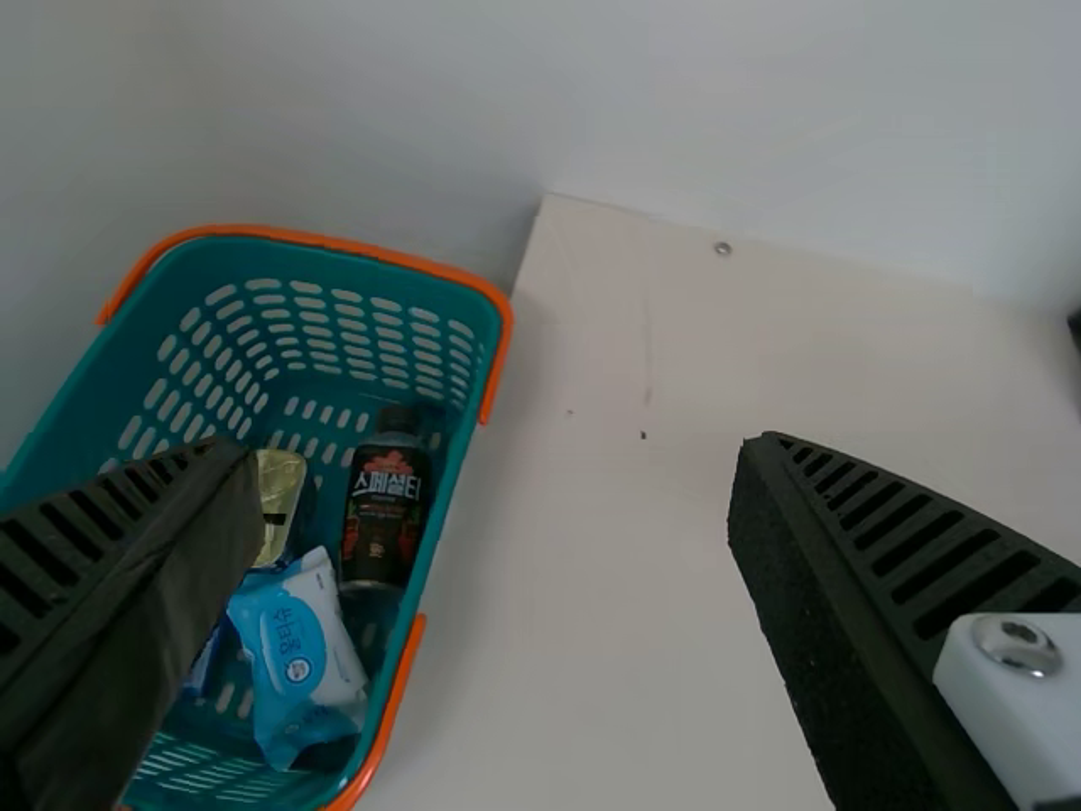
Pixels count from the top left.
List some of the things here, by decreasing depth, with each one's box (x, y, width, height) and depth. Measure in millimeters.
1. teal plastic basket: [0, 226, 512, 585]; 583 mm
2. dark brown bottle: [341, 406, 91, 185]; 535 mm
3. blue wet wipes pack: [228, 547, 139, 223]; 473 mm

